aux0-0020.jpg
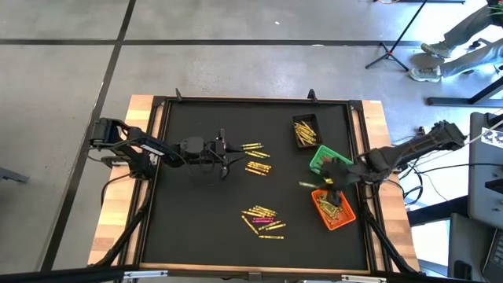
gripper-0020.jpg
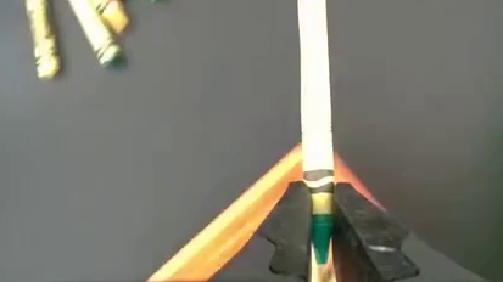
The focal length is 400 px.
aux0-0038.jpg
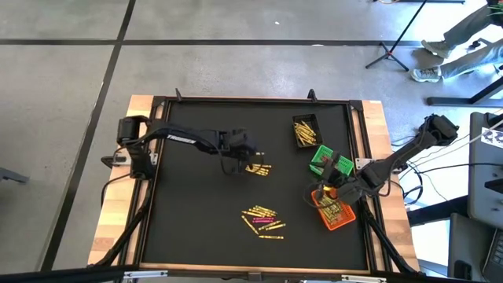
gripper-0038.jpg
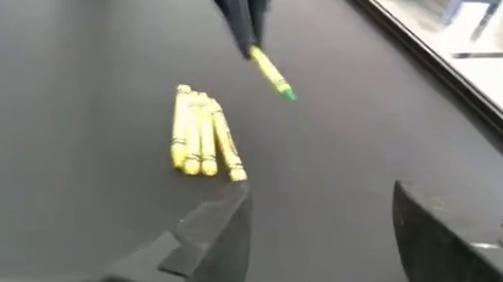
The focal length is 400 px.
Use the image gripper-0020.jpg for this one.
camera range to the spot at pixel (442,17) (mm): 199
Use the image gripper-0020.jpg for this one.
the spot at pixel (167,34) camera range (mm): 255
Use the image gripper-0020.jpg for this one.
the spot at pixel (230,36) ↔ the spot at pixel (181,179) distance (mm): 91
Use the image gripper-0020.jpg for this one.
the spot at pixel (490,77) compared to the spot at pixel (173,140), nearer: spot at pixel (490,77)
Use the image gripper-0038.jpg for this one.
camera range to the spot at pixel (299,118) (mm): 365
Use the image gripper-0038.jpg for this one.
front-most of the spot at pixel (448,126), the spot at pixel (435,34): spot at pixel (448,126)
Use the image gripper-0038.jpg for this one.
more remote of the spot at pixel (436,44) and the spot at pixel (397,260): spot at pixel (436,44)
